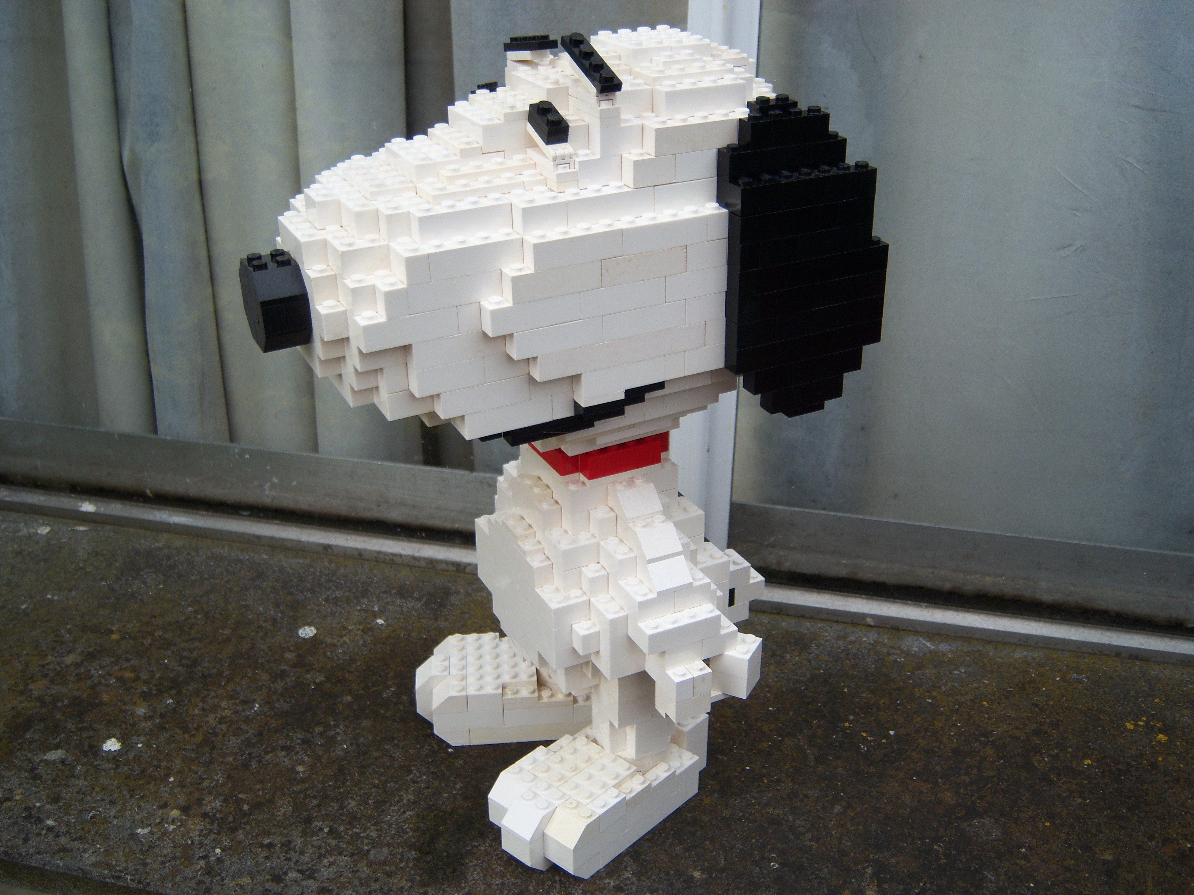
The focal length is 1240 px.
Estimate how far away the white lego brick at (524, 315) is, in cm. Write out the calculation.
Endpoints: (480, 317), (580, 312)
Real span ≈ 3.3 cm
Apparent span = √((580 − 480)² + (317 − 312)²) = 100 px
Depth = focal length × real span ÷ apparent span = 1240 × 3.3 ÷ 100 = 40.9 cm
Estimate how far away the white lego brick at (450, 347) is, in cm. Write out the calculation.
Endpoints: (407, 358), (505, 338)
Real span ≈ 3.3 cm
Apparent span = √((505 − 407)² + (358 − 338)²) = 100 px
Depth = focal length × real span ÷ apparent span = 1240 × 3.3 ÷ 100 = 40.9 cm
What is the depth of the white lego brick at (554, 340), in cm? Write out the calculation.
Endpoints: (506, 348), (602, 328)
Real span ≈ 3.3 cm
Apparent span = √((602 − 506)² + (348 − 328)²) = 98 px
Depth = focal length × real span ÷ apparent span = 1240 × 3.3 ÷ 98 = 41.8 cm
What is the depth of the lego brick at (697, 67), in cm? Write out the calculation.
Endpoints: (632, 73), (748, 58)
Real span ≈ 4.0 cm
Apparent span = √((748 − 632)² + (73 − 58)²) = 117 px
Depth = focal length × real span ÷ apparent span = 1240 × 4.0 ÷ 117 = 42.4 cm
